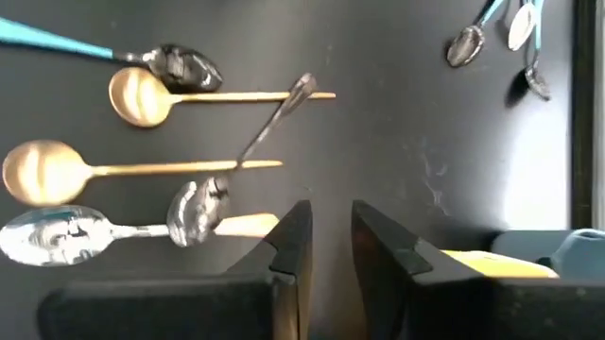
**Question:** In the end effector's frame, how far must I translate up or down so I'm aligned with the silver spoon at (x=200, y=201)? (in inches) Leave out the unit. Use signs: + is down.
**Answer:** +1.7

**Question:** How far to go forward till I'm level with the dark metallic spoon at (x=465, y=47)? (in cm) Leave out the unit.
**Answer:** 27.3

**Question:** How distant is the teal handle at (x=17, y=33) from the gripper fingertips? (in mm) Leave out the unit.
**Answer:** 230

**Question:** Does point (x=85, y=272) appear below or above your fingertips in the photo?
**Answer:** below

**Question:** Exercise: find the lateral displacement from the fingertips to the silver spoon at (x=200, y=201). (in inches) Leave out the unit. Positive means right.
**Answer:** -3.2

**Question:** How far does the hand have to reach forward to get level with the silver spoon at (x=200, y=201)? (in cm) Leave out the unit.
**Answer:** 9.9

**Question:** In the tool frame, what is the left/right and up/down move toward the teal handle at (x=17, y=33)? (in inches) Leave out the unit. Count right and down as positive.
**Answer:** -7.4, -2.7

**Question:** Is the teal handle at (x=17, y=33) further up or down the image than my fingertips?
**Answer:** up

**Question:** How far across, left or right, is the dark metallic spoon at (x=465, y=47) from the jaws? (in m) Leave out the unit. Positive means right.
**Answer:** +0.173

